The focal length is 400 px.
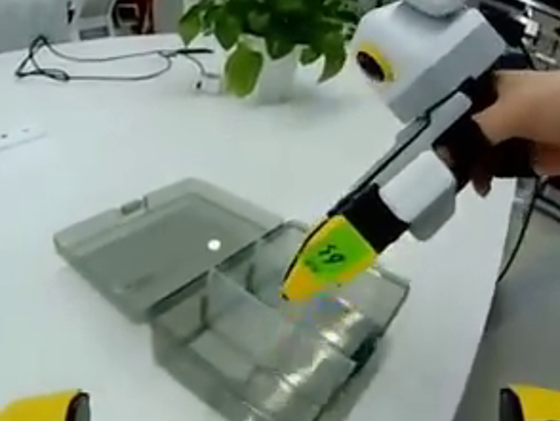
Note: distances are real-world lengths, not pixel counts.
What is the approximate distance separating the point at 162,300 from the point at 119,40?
1.099 meters

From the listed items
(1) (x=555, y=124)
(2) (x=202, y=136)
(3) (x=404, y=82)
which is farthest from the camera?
(2) (x=202, y=136)

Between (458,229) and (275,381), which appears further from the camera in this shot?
(458,229)

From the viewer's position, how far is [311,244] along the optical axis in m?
0.193

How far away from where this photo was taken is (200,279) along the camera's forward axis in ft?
0.868

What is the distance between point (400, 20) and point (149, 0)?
426.7cm

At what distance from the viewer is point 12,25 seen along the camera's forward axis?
2.813 ft

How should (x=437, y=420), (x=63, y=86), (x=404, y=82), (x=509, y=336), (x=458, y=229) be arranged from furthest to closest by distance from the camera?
(x=63, y=86) → (x=458, y=229) → (x=509, y=336) → (x=437, y=420) → (x=404, y=82)

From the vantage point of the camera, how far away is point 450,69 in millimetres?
182

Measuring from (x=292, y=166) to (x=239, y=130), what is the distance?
4.91 inches

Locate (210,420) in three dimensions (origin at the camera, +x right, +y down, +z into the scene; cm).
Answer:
(-4.3, 12.6, 21.6)

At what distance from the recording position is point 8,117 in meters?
0.504

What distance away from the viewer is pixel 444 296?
36.4 centimetres

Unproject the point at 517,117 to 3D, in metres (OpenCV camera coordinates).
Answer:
(0.118, -0.047, 0.171)

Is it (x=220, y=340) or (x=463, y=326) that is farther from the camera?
(x=463, y=326)

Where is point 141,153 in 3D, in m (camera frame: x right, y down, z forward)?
(-0.175, -0.073, 0.484)

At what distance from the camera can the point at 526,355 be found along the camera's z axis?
0.267 m

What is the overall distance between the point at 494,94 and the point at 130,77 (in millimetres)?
735

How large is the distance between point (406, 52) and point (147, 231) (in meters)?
0.242

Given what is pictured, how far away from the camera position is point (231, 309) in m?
0.270

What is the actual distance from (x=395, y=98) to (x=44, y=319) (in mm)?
278

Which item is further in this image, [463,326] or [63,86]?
[63,86]

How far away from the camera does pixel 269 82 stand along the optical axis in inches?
28.63
